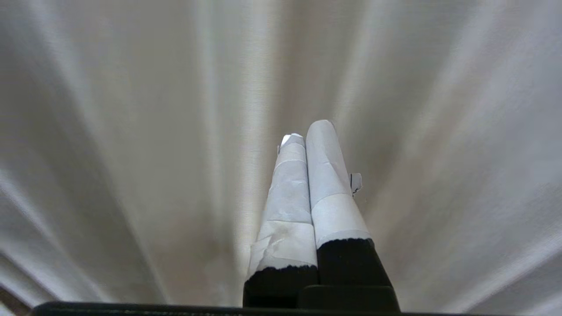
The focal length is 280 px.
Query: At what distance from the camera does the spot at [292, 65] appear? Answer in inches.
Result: About 9.7 in from the camera.
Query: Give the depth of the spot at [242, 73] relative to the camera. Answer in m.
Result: Roughly 0.252 m from the viewpoint.
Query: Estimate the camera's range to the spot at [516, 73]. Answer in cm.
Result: About 22.4 cm.
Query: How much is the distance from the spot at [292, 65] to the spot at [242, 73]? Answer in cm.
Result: My estimate is 4.5 cm.
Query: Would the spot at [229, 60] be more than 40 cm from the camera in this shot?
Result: Nope
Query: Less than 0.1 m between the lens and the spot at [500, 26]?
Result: Nope
